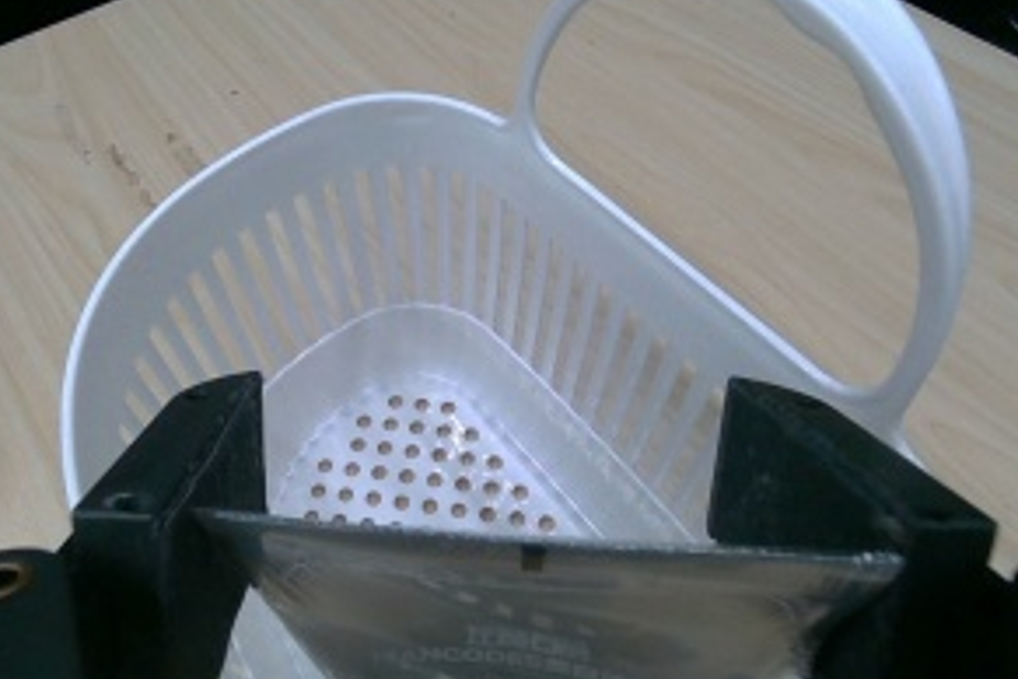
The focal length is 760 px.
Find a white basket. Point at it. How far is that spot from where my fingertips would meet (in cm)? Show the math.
Where the fingertips would meet: at (475, 411), depth ≈ 11.2 cm
White basket: at (495, 351), depth ≈ 22.3 cm
Ahead = object depth − fingertip depth = 22.3 − 11.2 = 11.1 cm
Right of the fingertips ≈ 1.4 cm
Down from the fingertips ≈ -1.1 cm
Distance = √(ahead² + right² + down²) = √(11.1² + 1.4² + (-1.1)²) = 11.2 cm
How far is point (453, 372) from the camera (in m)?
0.240
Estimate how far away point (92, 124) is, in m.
0.332
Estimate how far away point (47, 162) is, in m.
0.320
